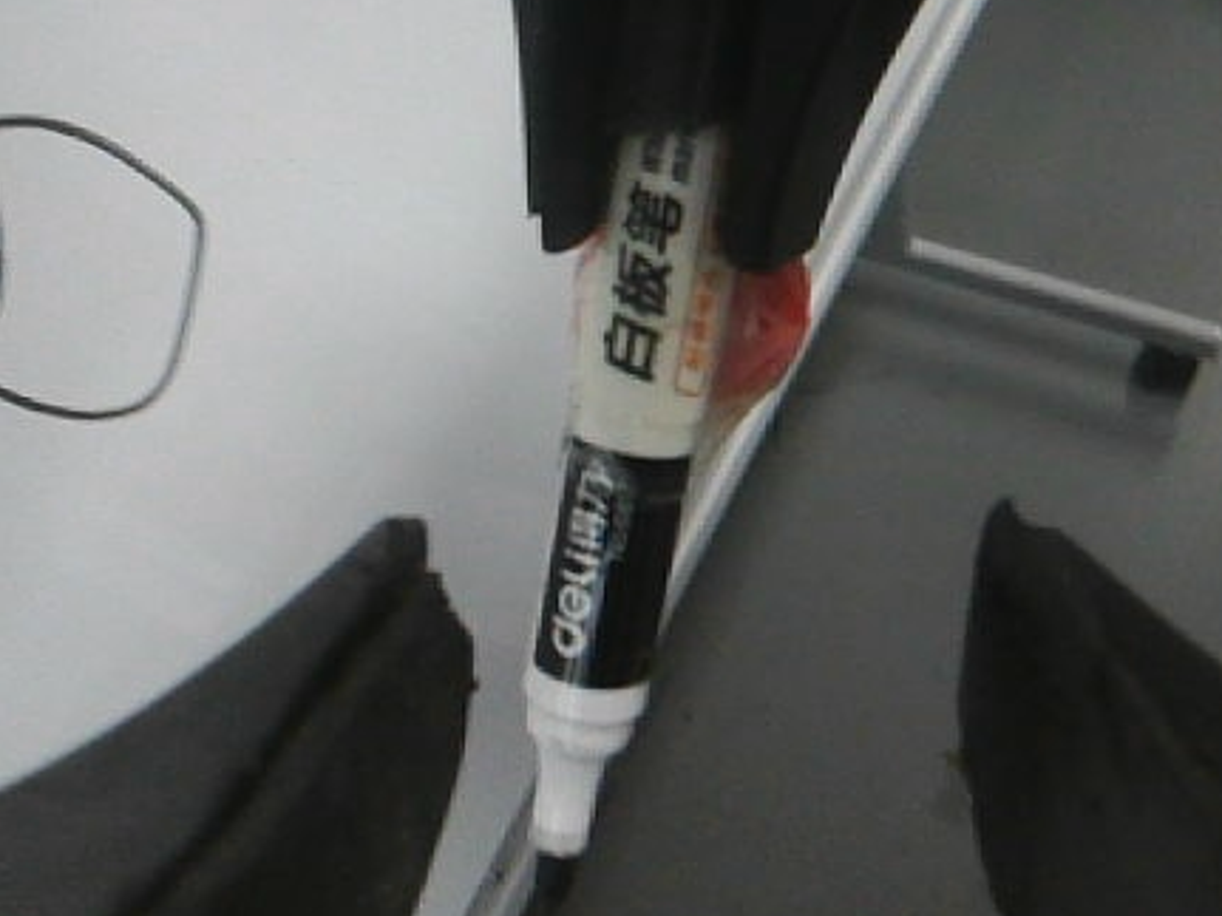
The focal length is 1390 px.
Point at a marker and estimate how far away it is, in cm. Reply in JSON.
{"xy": [653, 285], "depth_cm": 14.4}
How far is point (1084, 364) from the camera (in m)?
1.340
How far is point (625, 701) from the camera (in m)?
0.155
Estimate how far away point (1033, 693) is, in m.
0.106
